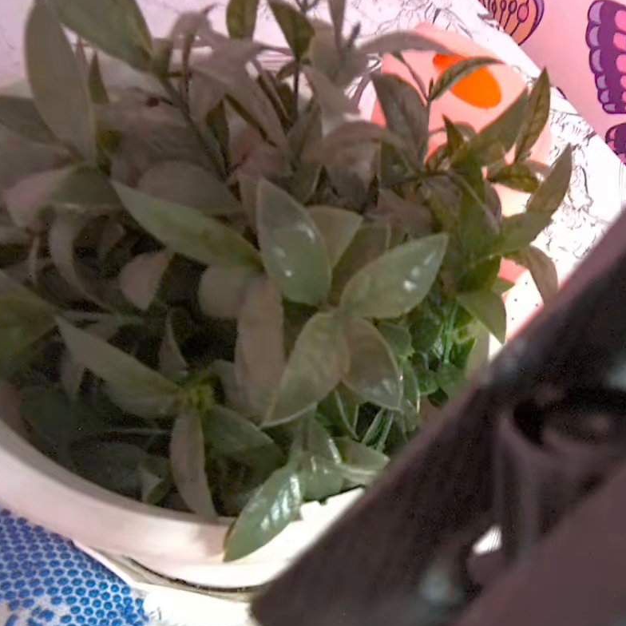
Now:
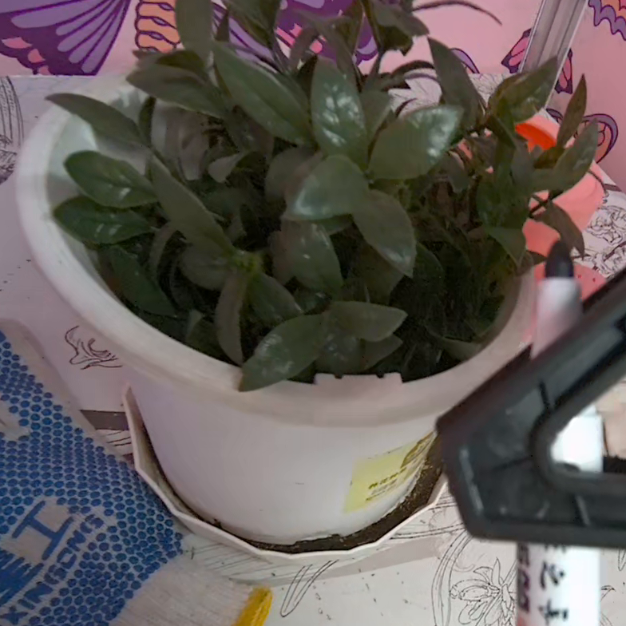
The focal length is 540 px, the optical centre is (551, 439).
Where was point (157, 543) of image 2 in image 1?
[119, 617]
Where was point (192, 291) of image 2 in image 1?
[124, 419]
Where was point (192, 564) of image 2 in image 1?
out of view
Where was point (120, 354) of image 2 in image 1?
[66, 535]
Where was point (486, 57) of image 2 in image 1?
out of view
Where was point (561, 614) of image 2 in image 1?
moved
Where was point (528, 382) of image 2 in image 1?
moved
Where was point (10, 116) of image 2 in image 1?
out of view
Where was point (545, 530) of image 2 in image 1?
moved
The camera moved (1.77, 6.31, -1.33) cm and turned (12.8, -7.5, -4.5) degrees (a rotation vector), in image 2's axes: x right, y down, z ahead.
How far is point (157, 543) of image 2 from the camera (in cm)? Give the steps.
Match in image 1: (119, 617)
Lens distortion: small, but non-square pixels can throw off triangulation
Depth by eye ≈ 23.9 cm
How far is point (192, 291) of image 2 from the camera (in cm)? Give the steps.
Match in image 1: (124, 419)
Lens distortion: small, but non-square pixels can throw off triangulation
Depth by eye ≈ 16.7 cm
